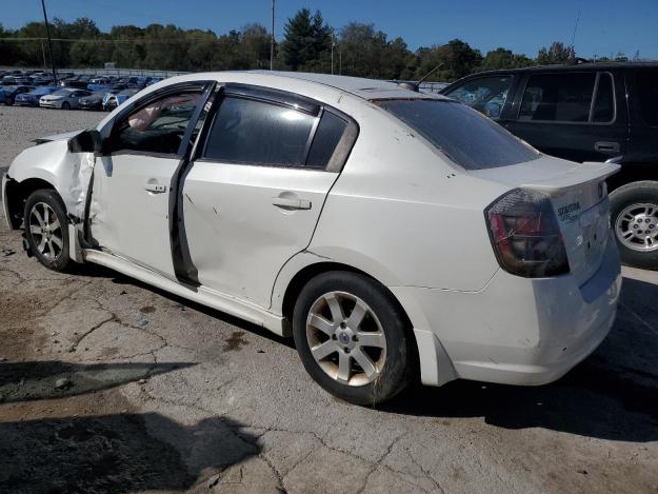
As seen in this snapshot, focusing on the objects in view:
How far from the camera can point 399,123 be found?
2915 mm

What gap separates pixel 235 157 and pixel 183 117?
2.48 feet

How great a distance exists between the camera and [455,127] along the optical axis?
10.7ft

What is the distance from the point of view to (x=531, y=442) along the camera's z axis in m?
2.78

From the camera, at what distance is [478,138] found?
3.31m

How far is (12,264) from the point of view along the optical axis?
5020 millimetres

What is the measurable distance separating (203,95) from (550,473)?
9.52ft

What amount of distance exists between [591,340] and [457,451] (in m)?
0.86

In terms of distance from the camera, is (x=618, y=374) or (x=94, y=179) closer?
(x=618, y=374)

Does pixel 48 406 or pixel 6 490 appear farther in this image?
pixel 48 406

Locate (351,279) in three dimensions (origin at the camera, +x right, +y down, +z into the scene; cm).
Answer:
(11, 17, 285)

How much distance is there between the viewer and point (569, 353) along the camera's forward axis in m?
2.63

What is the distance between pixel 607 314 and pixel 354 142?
5.24 ft

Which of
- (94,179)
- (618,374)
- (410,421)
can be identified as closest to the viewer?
(410,421)

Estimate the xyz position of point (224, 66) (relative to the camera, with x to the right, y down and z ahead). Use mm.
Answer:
(-13371, -23092, 72034)

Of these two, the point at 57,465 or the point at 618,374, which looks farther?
the point at 618,374

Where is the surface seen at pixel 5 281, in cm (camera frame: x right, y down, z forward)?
(-265, 28, 462)

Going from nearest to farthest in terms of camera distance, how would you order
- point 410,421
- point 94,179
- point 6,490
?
point 6,490, point 410,421, point 94,179

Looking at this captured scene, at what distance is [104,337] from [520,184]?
2777 millimetres

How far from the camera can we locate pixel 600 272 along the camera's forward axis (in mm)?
2936

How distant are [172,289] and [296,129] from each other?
4.77 ft

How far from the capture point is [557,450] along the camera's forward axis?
2.73m

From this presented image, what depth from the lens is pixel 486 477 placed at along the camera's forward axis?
99.3 inches
